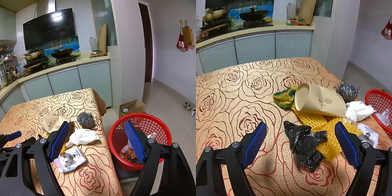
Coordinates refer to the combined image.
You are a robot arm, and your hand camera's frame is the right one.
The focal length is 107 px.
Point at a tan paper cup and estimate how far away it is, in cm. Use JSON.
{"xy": [319, 101], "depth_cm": 17.9}
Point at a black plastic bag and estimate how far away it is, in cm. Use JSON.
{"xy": [305, 145], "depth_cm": 13.1}
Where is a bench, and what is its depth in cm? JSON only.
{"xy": [213, 102], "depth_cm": 21.8}
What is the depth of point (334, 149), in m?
0.136
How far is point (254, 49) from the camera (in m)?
0.812
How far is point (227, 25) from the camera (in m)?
0.704
